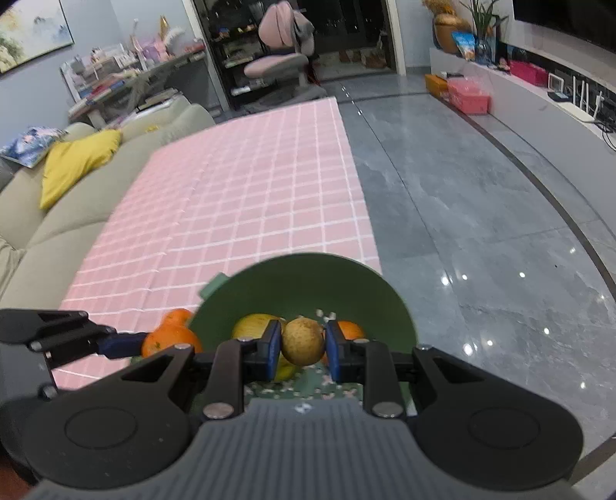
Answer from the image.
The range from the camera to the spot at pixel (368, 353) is 94 millimetres.
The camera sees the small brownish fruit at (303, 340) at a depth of 131 millimetres.
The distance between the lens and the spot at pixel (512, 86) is 1079 millimetres.
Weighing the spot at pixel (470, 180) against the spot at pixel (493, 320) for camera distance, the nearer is the spot at pixel (493, 320).
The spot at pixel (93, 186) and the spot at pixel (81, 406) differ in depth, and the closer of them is the spot at pixel (81, 406).
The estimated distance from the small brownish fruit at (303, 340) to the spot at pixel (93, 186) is 1111 millimetres.
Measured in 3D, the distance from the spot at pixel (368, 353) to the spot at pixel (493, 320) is 747 millimetres.
